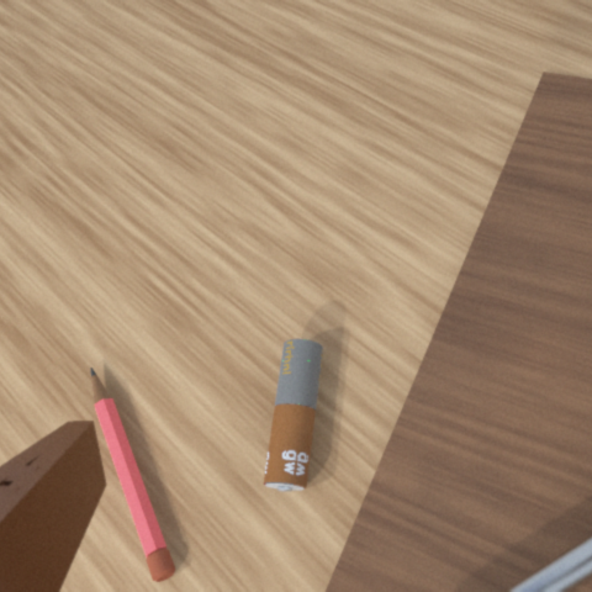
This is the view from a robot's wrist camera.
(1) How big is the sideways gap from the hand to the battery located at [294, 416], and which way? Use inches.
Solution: Roughly 1 inch left.
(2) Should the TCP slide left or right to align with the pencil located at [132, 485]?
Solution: Left.
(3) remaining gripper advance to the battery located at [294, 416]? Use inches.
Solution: 4 inches or so.
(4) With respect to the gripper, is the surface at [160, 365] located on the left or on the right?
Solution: The surface at [160, 365]? left.
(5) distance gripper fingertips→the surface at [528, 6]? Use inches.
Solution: Approximately 10 inches.
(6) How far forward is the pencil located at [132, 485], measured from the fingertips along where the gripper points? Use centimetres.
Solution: 9 centimetres more.
